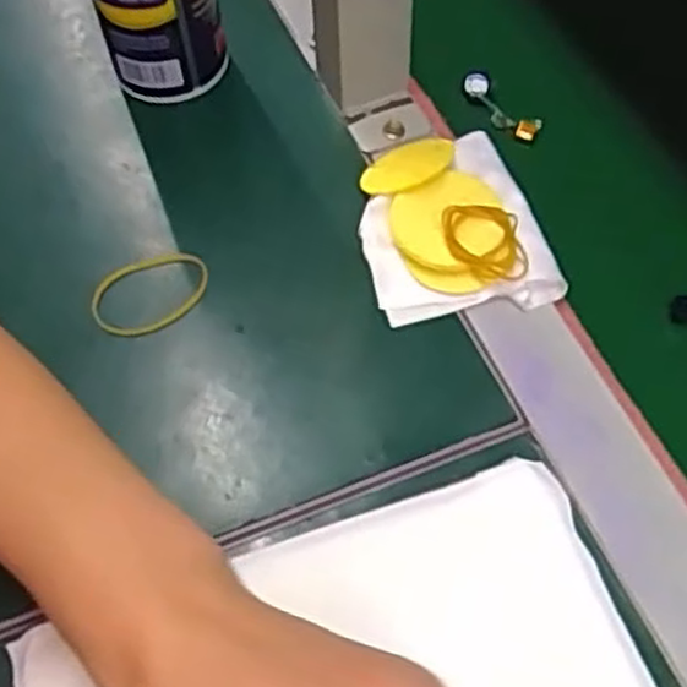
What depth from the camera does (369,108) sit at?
1.618 feet

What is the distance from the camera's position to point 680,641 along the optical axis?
33.4 cm

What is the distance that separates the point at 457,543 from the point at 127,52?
0.312m

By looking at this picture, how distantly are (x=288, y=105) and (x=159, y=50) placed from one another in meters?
0.078

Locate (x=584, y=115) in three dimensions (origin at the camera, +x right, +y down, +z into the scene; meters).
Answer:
(0.134, -0.126, 0.498)

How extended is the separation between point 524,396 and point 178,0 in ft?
0.871

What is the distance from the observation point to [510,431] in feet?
1.260

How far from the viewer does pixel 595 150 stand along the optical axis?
0.497m

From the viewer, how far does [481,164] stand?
451mm

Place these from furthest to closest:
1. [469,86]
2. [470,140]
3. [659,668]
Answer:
[469,86]
[470,140]
[659,668]

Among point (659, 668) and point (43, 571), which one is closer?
point (43, 571)

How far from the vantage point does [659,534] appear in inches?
14.24

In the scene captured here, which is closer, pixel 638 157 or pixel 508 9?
pixel 638 157

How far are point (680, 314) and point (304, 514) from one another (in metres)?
0.201

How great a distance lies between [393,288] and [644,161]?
17.2cm

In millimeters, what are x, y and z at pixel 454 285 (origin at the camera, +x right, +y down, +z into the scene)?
(52, -27, 420)

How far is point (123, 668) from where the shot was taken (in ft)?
0.845

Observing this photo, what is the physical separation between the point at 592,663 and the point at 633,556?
50 mm

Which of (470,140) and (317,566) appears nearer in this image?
(317,566)

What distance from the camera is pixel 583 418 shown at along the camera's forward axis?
39.2 centimetres

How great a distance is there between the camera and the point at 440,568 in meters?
0.346

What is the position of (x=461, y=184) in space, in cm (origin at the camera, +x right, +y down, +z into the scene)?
(5.7, -7.8, 43.8)

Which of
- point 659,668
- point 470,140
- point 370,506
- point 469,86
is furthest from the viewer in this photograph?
point 469,86
